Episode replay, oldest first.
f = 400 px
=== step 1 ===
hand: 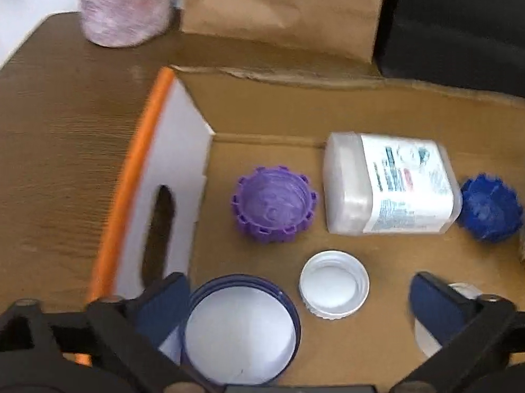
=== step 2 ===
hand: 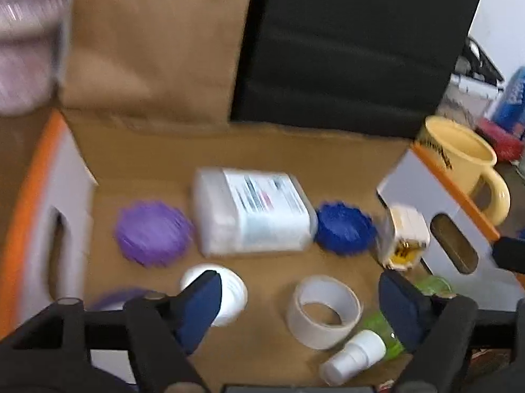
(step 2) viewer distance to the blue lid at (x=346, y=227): 33 centimeters
